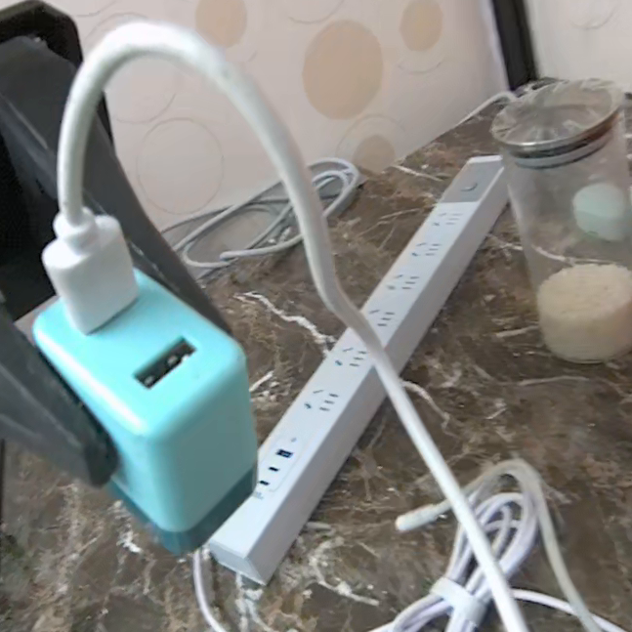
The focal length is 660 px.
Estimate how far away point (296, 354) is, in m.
0.571
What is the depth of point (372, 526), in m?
0.405
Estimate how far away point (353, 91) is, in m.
0.800
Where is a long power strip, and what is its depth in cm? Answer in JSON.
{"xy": [311, 442], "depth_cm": 43.3}
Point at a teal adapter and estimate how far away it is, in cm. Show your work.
Pixel: (154, 369)
Endpoints: (121, 311), (225, 519)
Size in pixels = √((225 − 121)² + (519 − 311)²) = 233 px
True size ≈ 4.5 cm
Depth = focal length × true size / size in pixels = 660 × 4.5 / 233 = 12.7 cm
